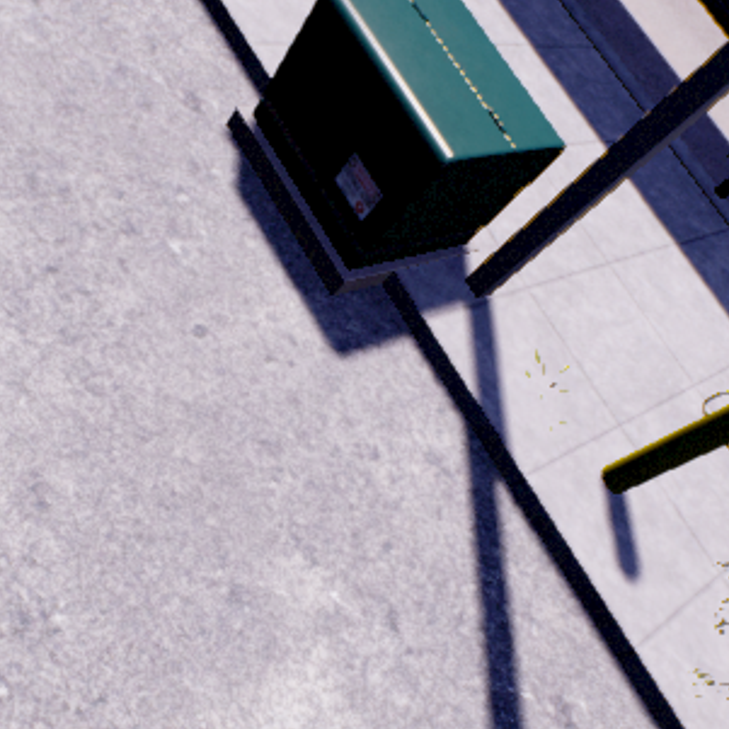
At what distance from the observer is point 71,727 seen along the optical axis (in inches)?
117

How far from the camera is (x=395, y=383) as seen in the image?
5.33 meters

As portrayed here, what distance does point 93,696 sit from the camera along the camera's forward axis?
310 cm

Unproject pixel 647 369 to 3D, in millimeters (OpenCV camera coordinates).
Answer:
(2172, 108, 6897)

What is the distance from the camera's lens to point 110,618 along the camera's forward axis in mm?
3329

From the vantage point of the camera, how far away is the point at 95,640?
3234mm

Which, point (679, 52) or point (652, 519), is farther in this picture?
point (679, 52)

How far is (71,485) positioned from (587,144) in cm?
652

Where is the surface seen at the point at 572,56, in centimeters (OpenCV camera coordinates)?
(202, -312, 936)

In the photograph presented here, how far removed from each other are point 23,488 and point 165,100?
3179 millimetres

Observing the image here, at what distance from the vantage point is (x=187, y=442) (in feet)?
13.5

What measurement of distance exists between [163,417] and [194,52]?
319 centimetres

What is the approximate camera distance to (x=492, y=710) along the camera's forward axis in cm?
435

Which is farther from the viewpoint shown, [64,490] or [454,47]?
[454,47]

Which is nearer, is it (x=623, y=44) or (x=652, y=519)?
(x=652, y=519)

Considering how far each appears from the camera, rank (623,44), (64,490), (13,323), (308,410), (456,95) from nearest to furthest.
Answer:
(64,490)
(13,323)
(308,410)
(456,95)
(623,44)

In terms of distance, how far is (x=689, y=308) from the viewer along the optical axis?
7834 millimetres

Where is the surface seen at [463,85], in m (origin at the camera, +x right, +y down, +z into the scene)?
(0.53, -1.66, 5.32)

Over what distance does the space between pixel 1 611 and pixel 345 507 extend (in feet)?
6.80

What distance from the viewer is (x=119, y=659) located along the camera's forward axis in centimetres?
325

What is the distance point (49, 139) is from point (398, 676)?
12.4ft

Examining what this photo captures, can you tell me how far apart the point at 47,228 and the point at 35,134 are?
72 cm

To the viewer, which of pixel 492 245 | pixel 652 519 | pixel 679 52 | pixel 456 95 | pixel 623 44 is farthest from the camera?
pixel 679 52
